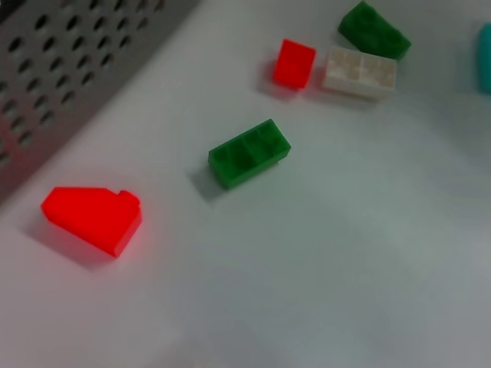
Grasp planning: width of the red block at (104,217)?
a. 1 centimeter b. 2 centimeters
b.
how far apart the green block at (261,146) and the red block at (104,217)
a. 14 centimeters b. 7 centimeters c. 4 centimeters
b.
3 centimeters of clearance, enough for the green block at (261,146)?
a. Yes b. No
a.
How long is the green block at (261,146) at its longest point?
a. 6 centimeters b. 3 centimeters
b.
